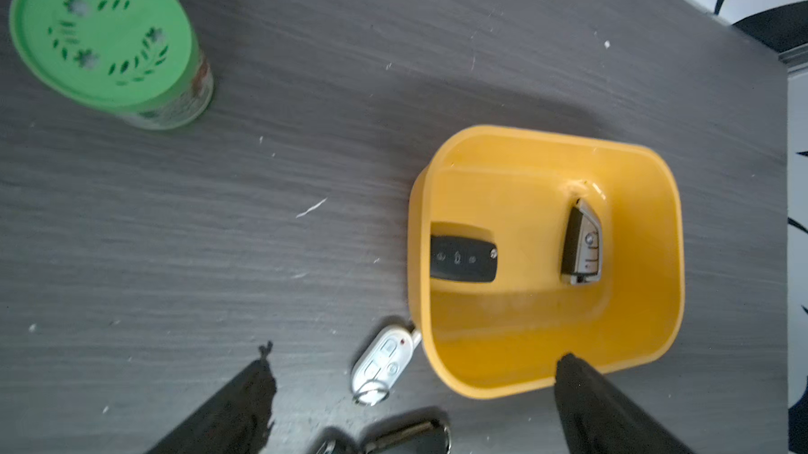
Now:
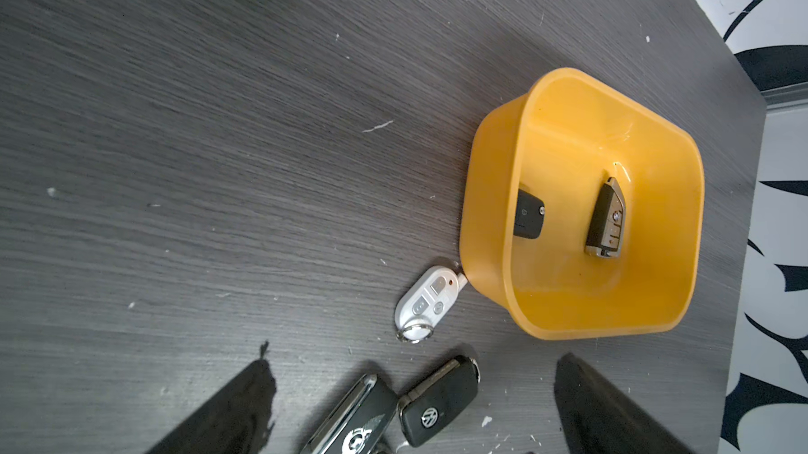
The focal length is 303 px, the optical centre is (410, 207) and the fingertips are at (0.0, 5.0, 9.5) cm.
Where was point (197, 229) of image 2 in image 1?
[154, 336]
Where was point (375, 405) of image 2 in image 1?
out of view
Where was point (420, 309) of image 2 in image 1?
[372, 373]
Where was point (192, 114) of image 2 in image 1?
[139, 239]
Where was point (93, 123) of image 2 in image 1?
[59, 266]
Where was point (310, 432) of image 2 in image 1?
out of view
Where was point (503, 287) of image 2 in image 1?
[428, 351]
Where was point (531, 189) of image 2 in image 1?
[484, 231]
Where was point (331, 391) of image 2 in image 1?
out of view
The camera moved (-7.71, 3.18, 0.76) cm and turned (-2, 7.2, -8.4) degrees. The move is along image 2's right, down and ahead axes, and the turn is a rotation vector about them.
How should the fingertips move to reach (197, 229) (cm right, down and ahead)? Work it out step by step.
Same point in image 1: (154, 336)
Lens distortion: small
Without the rotation = (154, 336) rotated by (2, -7.2, 8.4) degrees = (66, 294)
Shift in x = 66 - 197 = -131 px
Pixels from centre = 66 - 410 = -344 px
Depth = (focal length * move right - pixels from centre * move ahead) / shift = (303 * (-7.71) - (-344) * 0.76) / (-131) = (-2336.13 - (-261.44)) / (-131) = -2074.69 / (-131) = 15.8 cm
Right of the camera = (x - centre x) * depth / focal length = (197 - 410) * 15.8 / 303 = -11.1 cm
Down from the camera = (y - centre y) * depth / focal length = (229 - 207) * 15.8 / 303 = 1.1 cm
Offset = (right, down, depth) - fingertips = (-11.1, 1.1, 15.8) - (0.0, 5.0, 9.5) = (-11.1, -3.9, 6.3) cm
Between the fingers? no
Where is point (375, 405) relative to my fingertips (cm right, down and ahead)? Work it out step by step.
Same point in image 1: out of view, so can't triangulate
Depth by eye ~ 19.0 cm
Right of the camera ~ -2.2 cm
Down from the camera ~ 11.7 cm
Offset = (right, down, depth) - fingertips = (-2.2, 11.7, 19.0) - (0.0, 5.0, 9.5) = (-2.2, 6.7, 9.5) cm
Between the fingers? no
